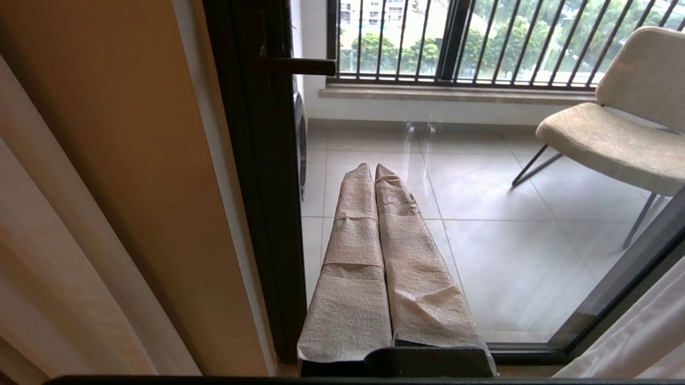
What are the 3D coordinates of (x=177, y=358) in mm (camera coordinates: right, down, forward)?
(-366, 341, 761)

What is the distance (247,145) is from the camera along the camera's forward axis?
0.582m

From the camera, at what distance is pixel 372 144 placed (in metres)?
2.012

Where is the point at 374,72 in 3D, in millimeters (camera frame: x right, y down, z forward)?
(186, -781, 2072)

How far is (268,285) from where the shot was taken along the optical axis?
0.851 metres

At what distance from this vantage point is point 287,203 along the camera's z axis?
689 mm

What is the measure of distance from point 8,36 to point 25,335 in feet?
1.358

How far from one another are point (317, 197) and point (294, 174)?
3.508ft

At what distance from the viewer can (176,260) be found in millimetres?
642

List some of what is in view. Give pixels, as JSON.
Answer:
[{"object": "chair", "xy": [615, 128]}]

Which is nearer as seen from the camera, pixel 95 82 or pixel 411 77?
pixel 95 82

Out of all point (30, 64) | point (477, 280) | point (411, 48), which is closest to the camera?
point (30, 64)

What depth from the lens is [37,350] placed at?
1.740 ft

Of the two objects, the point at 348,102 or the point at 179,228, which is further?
the point at 348,102

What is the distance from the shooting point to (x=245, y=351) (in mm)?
880

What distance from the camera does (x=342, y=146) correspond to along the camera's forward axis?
6.502 ft

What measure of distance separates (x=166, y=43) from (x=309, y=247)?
3.833 ft

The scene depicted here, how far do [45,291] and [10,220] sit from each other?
14.1 centimetres
